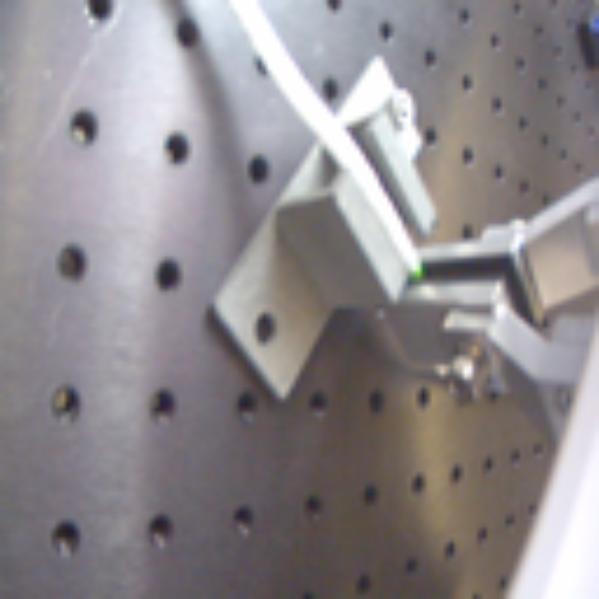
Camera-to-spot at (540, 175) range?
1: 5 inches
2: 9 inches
2
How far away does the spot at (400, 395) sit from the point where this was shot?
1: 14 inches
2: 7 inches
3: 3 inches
2
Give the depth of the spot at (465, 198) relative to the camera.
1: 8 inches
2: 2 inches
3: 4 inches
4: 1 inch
1
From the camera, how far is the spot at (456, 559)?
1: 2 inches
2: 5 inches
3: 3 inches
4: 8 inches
4
